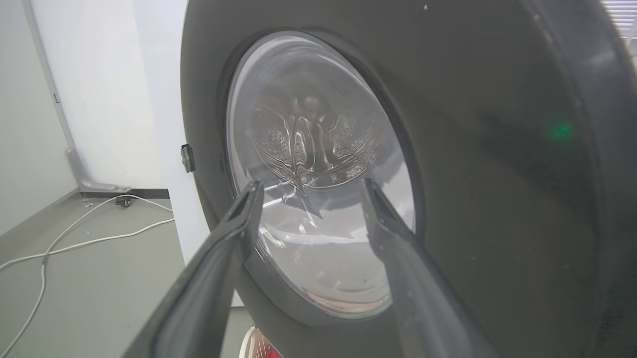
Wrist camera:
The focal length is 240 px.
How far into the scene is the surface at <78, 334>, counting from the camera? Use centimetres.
55.8 cm
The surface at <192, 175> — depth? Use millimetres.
446 mm
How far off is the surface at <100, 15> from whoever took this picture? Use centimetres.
79.3 cm
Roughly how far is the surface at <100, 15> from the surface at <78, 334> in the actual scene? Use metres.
0.969 m
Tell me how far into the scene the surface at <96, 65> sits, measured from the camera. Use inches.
33.9 in
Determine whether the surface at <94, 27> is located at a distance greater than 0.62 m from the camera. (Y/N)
Y
